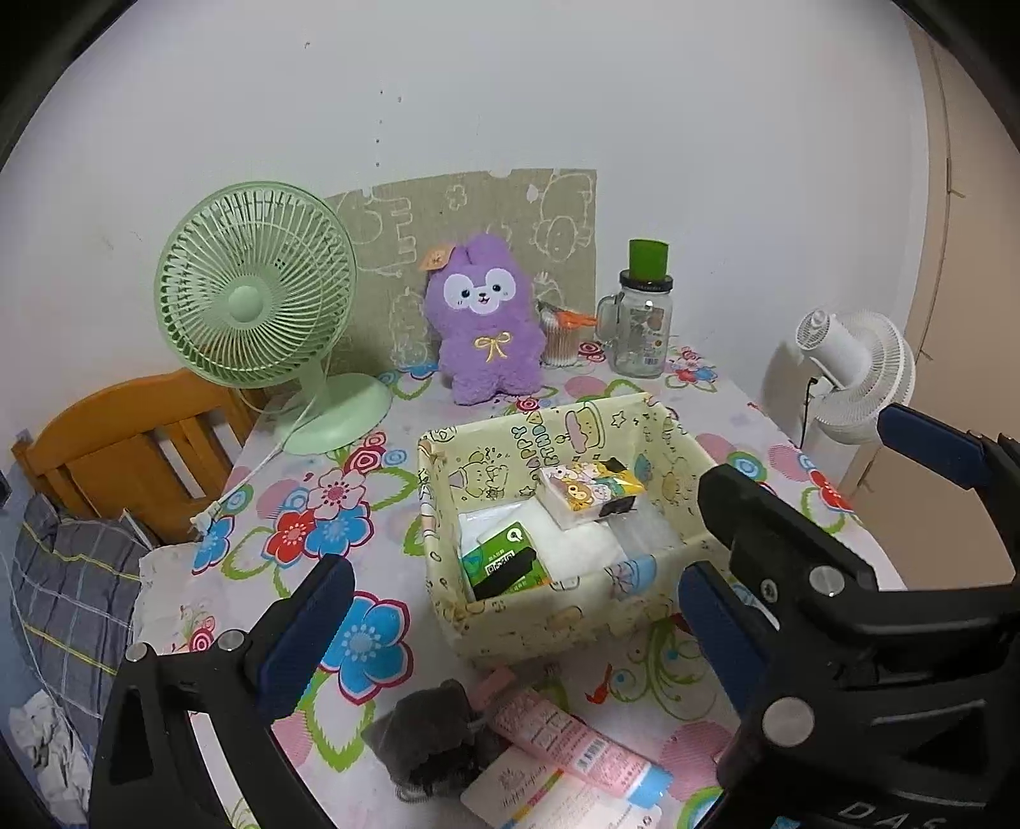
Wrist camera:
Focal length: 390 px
The purple plush at column 479, row 306 measures 12.8 centimetres across.
Between the pale yellow fabric box at column 479, row 464 and the green lid at column 649, row 254, the greater distance from the camera belongs to the green lid.
The purple plush at column 479, row 306 appears at a camera distance of 45.9 centimetres.
